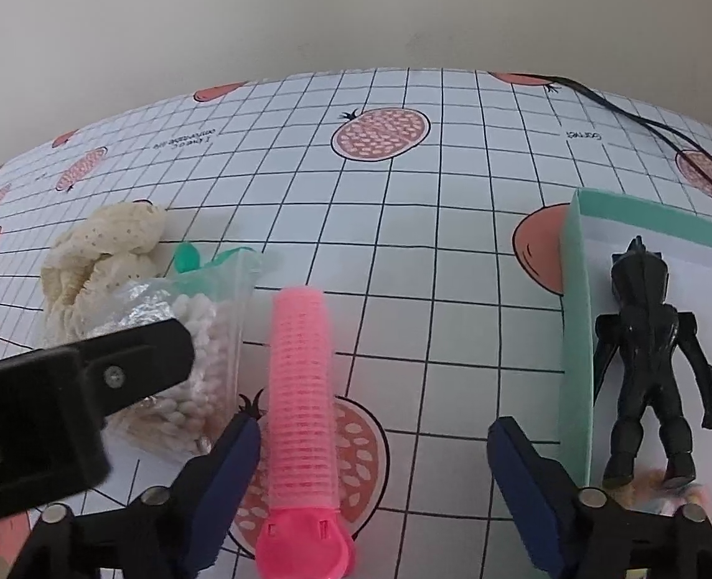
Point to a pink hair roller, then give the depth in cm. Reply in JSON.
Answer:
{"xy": [302, 420], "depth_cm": 11.5}

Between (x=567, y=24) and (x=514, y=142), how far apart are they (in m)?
0.22

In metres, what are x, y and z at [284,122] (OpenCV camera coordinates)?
(-0.055, -0.127, 0.269)

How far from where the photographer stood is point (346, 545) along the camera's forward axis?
91mm

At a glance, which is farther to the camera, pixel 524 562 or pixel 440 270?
pixel 440 270

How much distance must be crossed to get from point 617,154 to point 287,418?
10.11 inches

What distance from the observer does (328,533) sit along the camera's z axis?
0.09 metres

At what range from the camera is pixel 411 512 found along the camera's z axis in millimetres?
114

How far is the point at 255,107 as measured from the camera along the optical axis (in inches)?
11.68

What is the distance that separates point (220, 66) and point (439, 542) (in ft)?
1.67

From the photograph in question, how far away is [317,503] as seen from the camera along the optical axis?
0.10 metres

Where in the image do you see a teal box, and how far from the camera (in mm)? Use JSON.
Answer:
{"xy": [576, 352], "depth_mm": 120}

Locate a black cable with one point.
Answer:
(637,119)

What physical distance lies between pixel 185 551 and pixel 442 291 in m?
0.14

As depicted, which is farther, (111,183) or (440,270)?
(111,183)

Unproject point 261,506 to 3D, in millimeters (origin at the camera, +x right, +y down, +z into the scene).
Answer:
(-35, 79, 121)

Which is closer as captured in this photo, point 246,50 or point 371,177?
point 371,177

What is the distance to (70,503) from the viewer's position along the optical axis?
0.12 meters

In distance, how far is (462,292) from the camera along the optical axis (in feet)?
0.53

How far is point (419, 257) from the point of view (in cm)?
17.6
